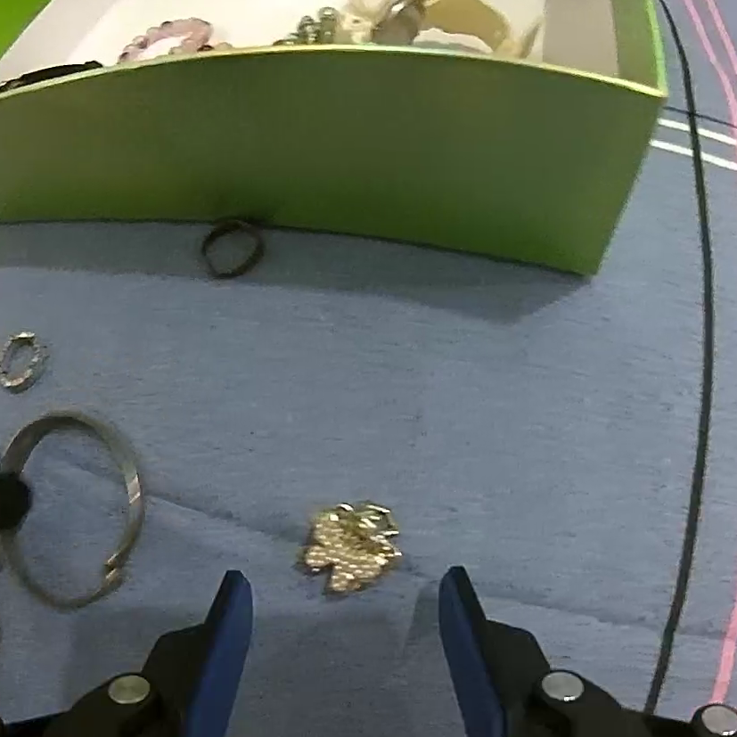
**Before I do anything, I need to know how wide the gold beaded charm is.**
2.5 cm.

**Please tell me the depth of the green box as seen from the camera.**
12.2 cm.

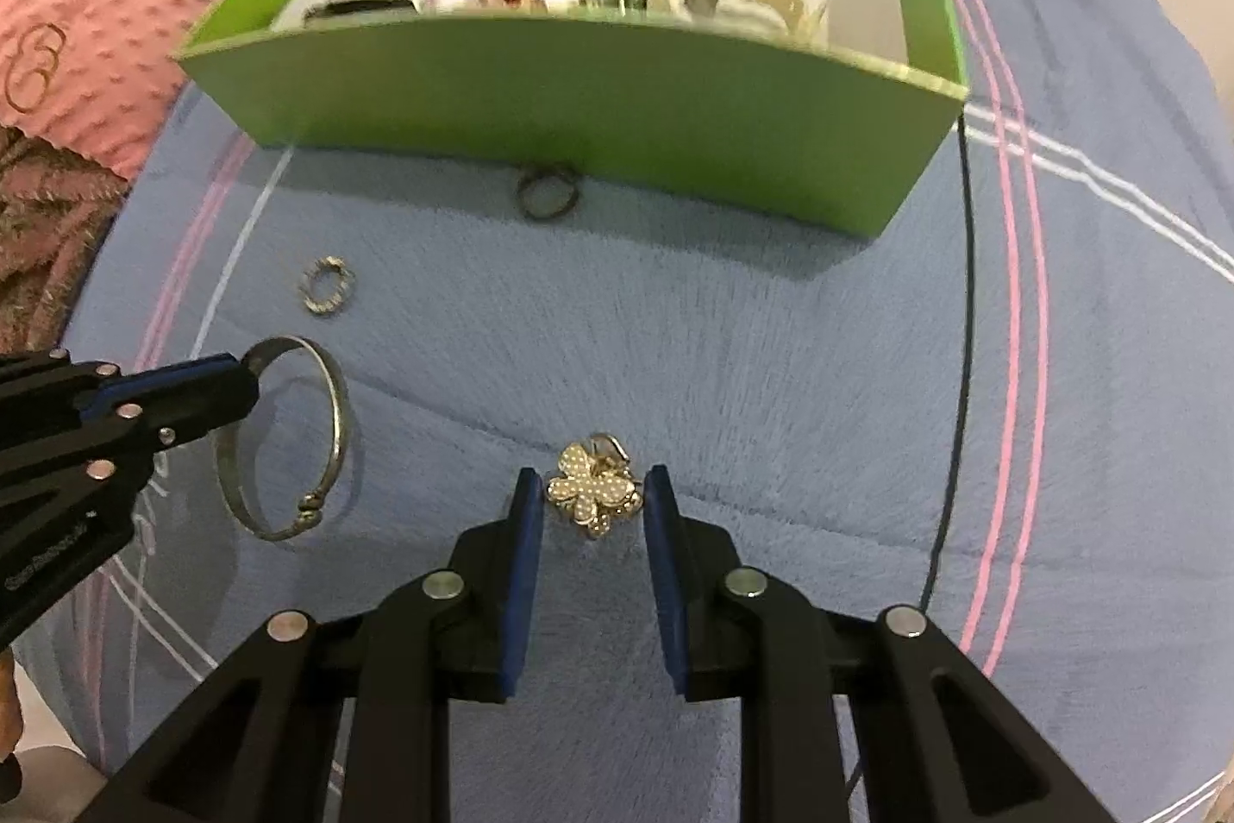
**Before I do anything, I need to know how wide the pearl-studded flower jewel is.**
2.1 cm.

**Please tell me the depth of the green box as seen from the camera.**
14.2 cm.

